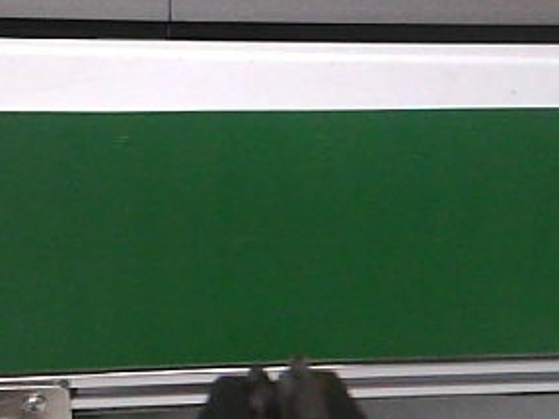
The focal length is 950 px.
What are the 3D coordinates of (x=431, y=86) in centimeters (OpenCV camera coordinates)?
(9.4, -7.6, 59.5)

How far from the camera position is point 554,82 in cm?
60.6

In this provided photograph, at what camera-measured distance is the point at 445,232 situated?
40.5cm

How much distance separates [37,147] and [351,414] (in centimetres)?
34.3

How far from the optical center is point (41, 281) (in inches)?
14.47

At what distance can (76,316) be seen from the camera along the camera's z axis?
35.6cm

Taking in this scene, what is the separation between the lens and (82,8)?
0.598 metres

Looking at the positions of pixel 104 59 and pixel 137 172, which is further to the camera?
pixel 104 59

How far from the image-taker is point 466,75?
23.86 inches

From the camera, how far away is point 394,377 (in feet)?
1.167

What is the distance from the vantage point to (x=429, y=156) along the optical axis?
0.439m

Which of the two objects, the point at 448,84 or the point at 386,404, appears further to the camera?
the point at 448,84

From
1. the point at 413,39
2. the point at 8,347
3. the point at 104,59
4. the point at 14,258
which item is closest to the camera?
the point at 8,347

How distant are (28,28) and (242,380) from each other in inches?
20.78

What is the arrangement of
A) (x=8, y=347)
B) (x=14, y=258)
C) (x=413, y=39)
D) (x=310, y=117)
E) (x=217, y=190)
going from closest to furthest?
1. (x=8, y=347)
2. (x=14, y=258)
3. (x=217, y=190)
4. (x=310, y=117)
5. (x=413, y=39)

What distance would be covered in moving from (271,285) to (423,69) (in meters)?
0.278

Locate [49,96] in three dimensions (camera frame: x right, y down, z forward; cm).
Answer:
(-13.5, -6.6, 55.9)

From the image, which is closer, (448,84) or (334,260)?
(334,260)

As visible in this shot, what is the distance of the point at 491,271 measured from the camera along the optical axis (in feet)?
1.279

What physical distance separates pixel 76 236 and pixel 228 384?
11.24 inches

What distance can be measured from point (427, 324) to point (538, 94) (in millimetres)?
277

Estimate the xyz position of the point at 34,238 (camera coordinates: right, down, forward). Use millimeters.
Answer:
(-99, 12, 383)

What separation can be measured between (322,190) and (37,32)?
0.898 ft
